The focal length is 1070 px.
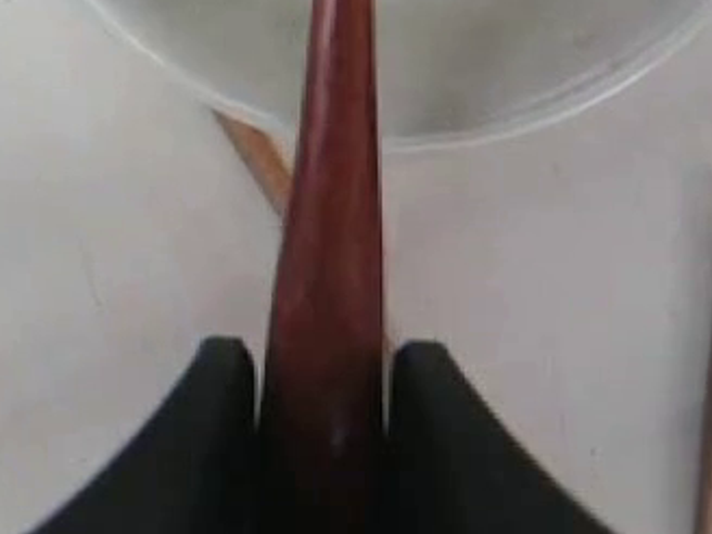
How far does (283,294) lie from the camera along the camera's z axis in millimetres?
118

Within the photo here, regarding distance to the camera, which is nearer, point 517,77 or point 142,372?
point 517,77

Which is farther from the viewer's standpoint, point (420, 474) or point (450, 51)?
point (450, 51)

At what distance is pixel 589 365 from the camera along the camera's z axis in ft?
0.782

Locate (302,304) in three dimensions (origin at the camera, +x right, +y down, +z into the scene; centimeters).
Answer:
(-0.6, 0.4, 11.7)

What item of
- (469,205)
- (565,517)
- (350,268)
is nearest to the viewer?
(565,517)

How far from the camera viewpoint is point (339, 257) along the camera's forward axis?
0.118m

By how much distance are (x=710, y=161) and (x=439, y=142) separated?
7.2cm

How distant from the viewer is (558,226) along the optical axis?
0.229 meters

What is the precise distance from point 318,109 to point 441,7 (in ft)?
0.291

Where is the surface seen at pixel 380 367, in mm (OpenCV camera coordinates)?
(3, 11, 119)

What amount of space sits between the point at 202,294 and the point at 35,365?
4.1cm

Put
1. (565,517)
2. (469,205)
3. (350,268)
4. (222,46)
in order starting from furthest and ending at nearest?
(469,205)
(222,46)
(350,268)
(565,517)

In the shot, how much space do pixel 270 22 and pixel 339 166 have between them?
78 mm

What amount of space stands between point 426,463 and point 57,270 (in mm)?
153

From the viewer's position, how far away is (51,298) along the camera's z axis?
0.756 feet

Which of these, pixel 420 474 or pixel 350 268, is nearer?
pixel 420 474

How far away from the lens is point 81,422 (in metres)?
0.240

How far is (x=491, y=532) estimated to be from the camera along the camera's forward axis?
81mm

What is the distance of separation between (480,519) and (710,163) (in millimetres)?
162

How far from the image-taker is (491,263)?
0.231 meters

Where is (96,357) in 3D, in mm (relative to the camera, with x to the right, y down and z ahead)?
(-57, 20, 235)

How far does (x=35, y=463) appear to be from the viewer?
9.56 inches
